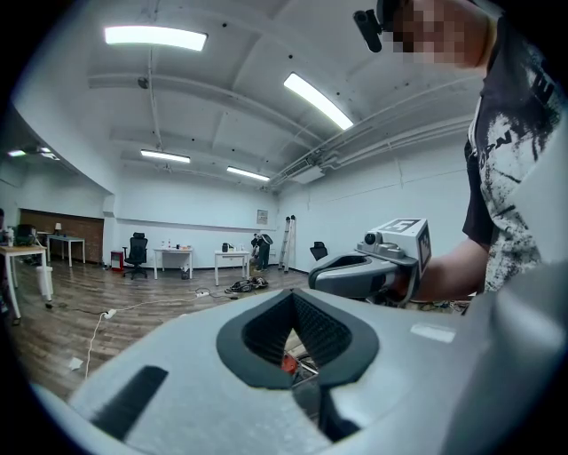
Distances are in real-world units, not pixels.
distance from the point at (358, 120) to the point at (311, 106)?

1.13 metres

distance from the point at (240, 139) to the point at (169, 275)?

4.10 metres

distance from the point at (365, 194) to the point at (346, 116)?

1.70 metres

I'd like the distance from the camera to the point at (311, 106).

2.03 metres

What's the z-distance of the point at (343, 219) from the camera?

3.15 metres

